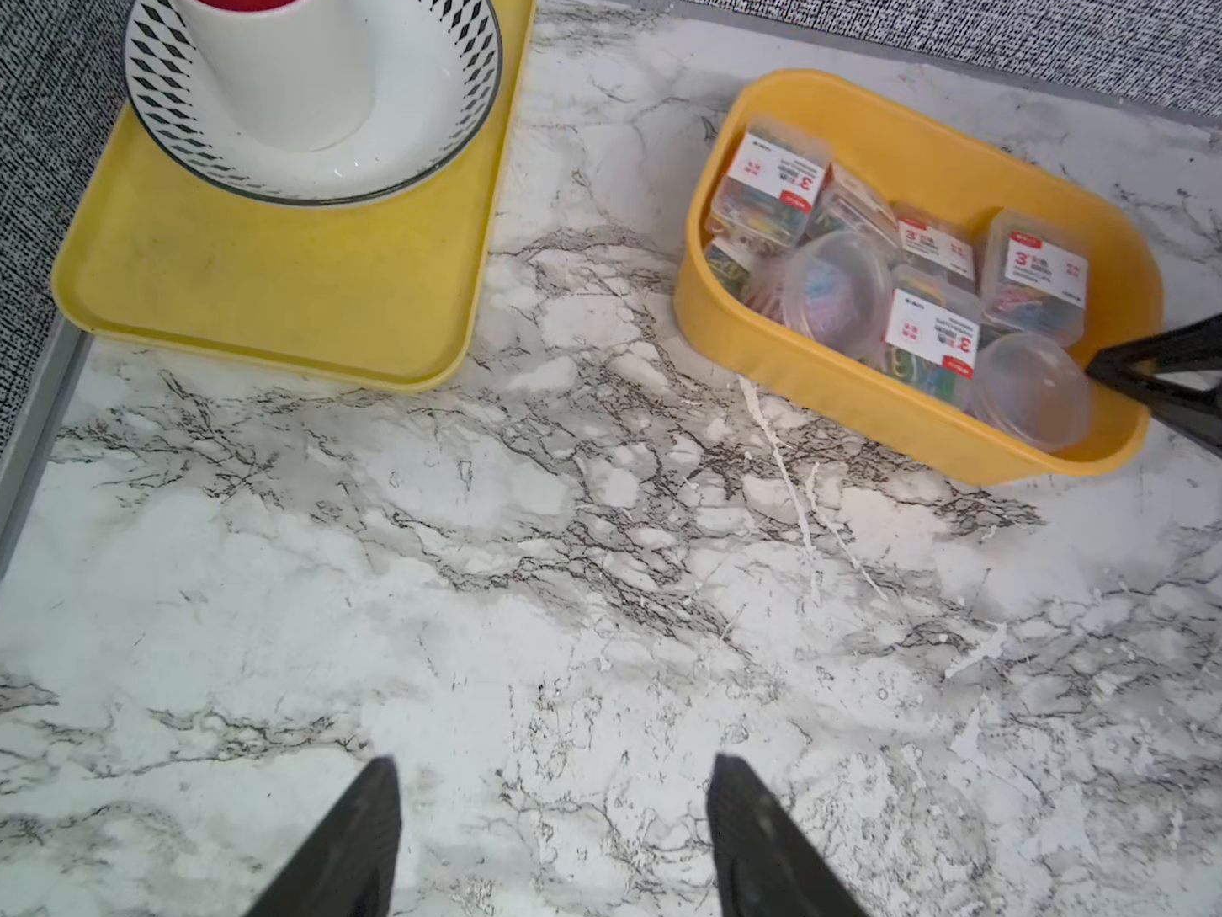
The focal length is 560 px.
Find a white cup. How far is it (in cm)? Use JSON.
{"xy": [290, 56], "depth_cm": 27.2}
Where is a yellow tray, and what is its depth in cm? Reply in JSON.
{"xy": [341, 295], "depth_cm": 31.2}
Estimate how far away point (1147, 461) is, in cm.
34.1
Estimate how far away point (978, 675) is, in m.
0.297
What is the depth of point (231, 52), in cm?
26.8
